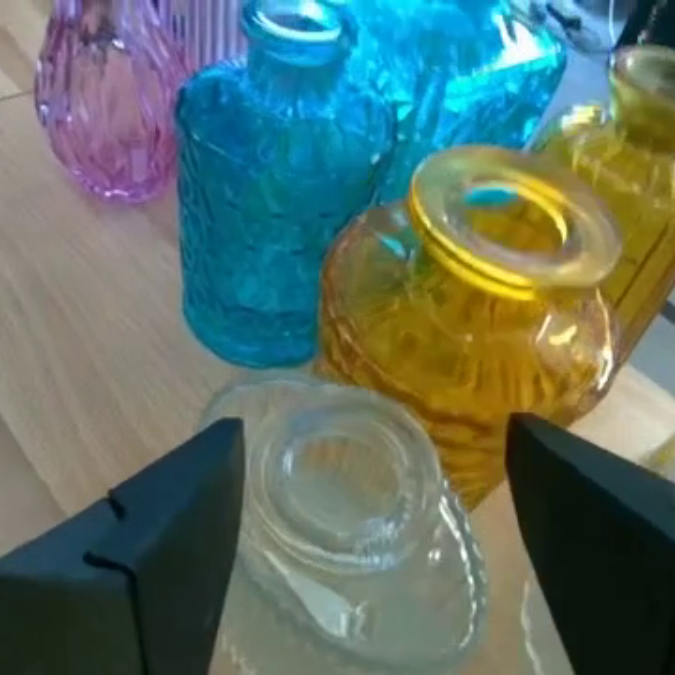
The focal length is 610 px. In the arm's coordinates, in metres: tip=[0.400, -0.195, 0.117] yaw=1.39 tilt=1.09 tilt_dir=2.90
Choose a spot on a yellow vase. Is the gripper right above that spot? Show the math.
Yellow vase: pixel (486, 299)
Where the gripper would land: (359, 493)
Error right in the picture ≈ 0.022 m
Error up in the picture ≈ 0.029 m
Picture right, in the arm's axes = (cos(yaw), sin(yaw)) = (cos(1.39), sin(1.39)) = (0.180, 0.984)
Picture up, in the arm's axes = (-sin(yaw), cos(yaw)) = (-0.984, 0.180)
Move = error right × picture right + error up × picture up = 0.022 × (0.180, 0.984) + 0.029 × (-0.984, 0.180) = (-0.025, 0.027) m
Goal = tip + move = (0.400, -0.195) + (-0.025, 0.027) = (0.375, -0.168) m
Length of the move = √((-0.025)² + 0.027²) = 0.037 m
Lined up (within 0.02 m)? 0.037 ≥ 0.02, so no
